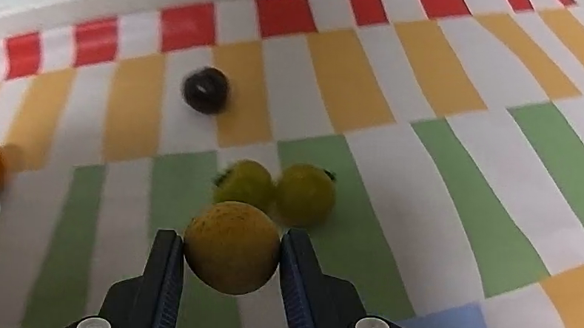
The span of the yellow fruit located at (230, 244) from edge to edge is 2.5 cm.
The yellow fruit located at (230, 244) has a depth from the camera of 11.4 cm.
